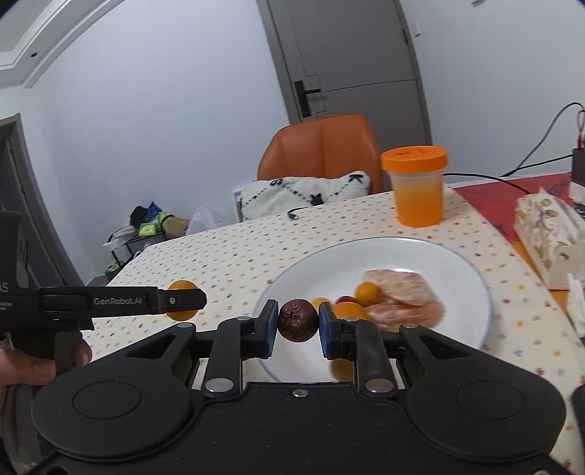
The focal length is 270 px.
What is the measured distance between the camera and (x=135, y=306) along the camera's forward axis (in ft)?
0.470

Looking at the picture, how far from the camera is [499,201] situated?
0.380 m

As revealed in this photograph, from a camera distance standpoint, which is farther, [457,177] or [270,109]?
[270,109]

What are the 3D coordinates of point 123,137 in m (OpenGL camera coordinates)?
(-1.321, 0.779, -1.627)

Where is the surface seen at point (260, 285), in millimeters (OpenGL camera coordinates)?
(-51, -56, -347)

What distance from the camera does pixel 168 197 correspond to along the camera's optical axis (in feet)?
6.022

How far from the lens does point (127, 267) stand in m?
0.529

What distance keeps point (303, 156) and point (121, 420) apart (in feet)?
3.272

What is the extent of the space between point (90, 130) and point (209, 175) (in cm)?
118.2

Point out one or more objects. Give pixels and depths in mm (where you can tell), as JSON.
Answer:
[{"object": "orange-lidded cup", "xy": [417, 186], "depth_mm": 349}, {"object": "small dark brown-purple fruit", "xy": [297, 320], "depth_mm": 123}, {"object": "plate", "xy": [464, 267], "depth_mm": 219}, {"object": "tissue pack", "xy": [545, 227]}]

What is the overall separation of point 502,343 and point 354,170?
2.541ft

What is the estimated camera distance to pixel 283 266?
37.5 centimetres

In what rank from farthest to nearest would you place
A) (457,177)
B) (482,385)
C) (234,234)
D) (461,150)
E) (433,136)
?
(433,136) > (457,177) > (461,150) > (234,234) > (482,385)

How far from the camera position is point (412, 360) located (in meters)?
0.072

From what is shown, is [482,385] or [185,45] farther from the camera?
[185,45]

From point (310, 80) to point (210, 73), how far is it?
2.132 ft

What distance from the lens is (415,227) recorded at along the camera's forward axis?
0.381 meters

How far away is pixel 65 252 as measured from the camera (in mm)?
1962
